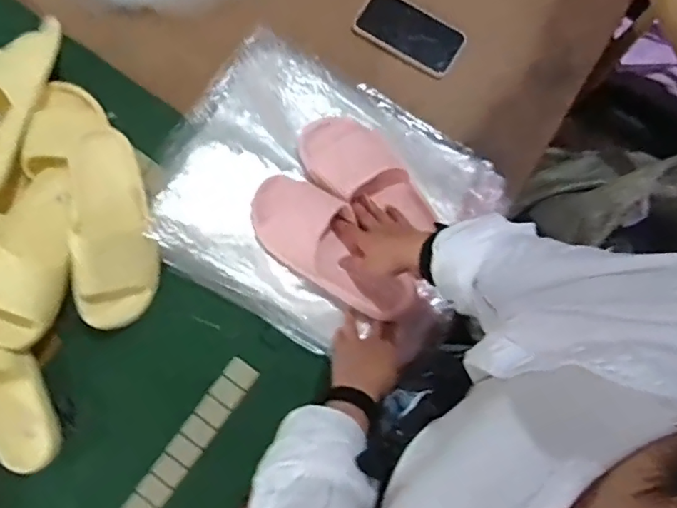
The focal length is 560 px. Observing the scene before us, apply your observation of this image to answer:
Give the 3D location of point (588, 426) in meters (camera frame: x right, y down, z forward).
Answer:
(0.122, 0.084, 0.274)

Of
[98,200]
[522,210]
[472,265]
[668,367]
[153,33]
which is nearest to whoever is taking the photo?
[668,367]

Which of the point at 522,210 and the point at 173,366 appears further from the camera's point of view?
the point at 522,210

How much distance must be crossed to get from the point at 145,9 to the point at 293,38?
24.5 cm

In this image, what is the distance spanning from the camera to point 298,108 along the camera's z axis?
78.1 cm

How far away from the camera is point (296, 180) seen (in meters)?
0.771

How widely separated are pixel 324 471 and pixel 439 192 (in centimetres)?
43.3

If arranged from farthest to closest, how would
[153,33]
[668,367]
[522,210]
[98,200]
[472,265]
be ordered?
[522,210] > [153,33] > [98,200] > [472,265] > [668,367]

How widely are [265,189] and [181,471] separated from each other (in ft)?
1.254

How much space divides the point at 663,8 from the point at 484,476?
76.0 cm

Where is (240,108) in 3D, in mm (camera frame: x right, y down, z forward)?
(-138, -204, 785)

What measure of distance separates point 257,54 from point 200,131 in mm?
136

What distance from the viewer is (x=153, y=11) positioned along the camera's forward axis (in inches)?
31.40

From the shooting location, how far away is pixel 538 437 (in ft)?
0.975

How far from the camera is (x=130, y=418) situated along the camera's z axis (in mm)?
721

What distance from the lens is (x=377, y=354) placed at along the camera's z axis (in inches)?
25.37

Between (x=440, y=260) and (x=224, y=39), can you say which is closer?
(x=440, y=260)

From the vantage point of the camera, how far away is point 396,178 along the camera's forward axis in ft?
2.473

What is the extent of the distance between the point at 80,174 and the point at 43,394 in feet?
0.936

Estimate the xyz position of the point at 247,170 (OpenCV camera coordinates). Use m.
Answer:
(-0.124, -0.114, 0.759)

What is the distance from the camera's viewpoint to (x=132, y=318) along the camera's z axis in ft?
2.384

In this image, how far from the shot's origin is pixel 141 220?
73.0 centimetres

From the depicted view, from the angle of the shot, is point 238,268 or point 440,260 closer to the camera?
point 440,260
